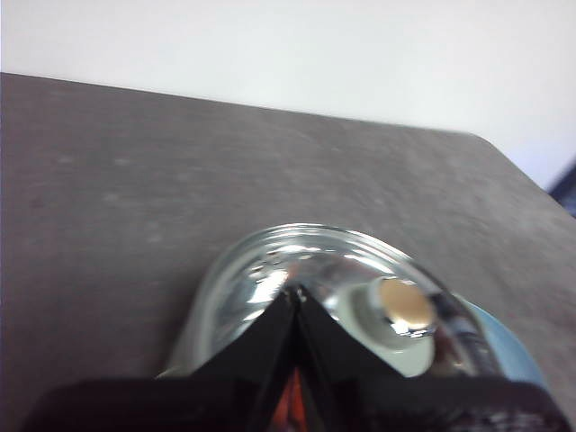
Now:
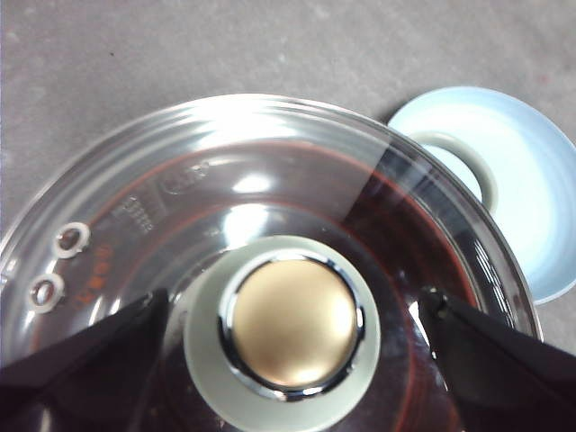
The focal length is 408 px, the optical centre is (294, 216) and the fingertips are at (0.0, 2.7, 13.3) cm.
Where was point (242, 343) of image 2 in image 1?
[385, 305]
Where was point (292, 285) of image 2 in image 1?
[403, 289]
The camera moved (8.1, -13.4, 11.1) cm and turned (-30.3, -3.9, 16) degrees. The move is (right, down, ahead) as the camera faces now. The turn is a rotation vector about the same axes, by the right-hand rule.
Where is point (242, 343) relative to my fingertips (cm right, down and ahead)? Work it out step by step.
In image 1: (385, 305)
Lens distortion: small
Corrected for the turn = (385, 305) rotated by (30.3, 3.9, -16) degrees = (410, 50)
Shift in y = 50 - 343 = -293 px
Pixels from centre = 50 - 216 = -166 px
Depth = (focal length * move down - pixels from centre * move ahead) / shift = (408 * (-13.4) - (-166) * 11.1) / (-293) = (-5467.2 - (-1842.6)) / (-293) = -3624.6 / (-293) = 12.4 cm
Right of the camera = (x - centre x) * depth / focal length = (242 - 294) * 12.4 / 408 = -1.6 cm
Down from the camera = (y - centre y) * depth / focal length = (343 - 216) * 12.4 / 408 = 3.9 cm
Offset = (right, down, depth) - fingertips = (-1.6, 3.9, 12.4) - (0.0, 2.7, 13.3) = (-1.6, 1.2, -0.9) cm
Between the fingers? yes
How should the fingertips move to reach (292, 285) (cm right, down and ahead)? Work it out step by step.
In image 1: (403, 289)
Lens distortion: small
Corrected for the turn = (403, 289) rotated by (30.3, 3.9, -16) degrees = (428, 26)
Shift in y = 26 - 285 = -259 px
Pixels from centre = 26 - 216 = -190 px
Depth = (focal length * move down - pixels from centre * move ahead) / shift = (408 * (-13.4) - (-190) * 11.1) / (-259) = (-5467.2 - (-2109)) / (-259) = -3358.2 / (-259) = 13.0 cm
Right of the camera = (x - centre x) * depth / focal length = (292 - 294) * 13.0 / 408 = -0.1 cm
Down from the camera = (y - centre y) * depth / focal length = (285 - 216) * 13.0 / 408 = 2.2 cm
Offset = (right, down, depth) - fingertips = (-0.1, 2.2, 13.0) - (0.0, 2.7, 13.3) = (-0.1, -0.5, -0.3) cm
Between the fingers? yes
